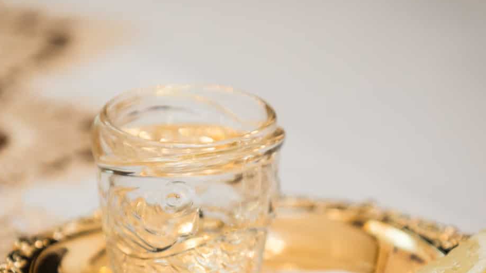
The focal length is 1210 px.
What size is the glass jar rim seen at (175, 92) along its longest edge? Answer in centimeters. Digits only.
5.0
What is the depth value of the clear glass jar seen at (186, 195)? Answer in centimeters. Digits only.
33.2
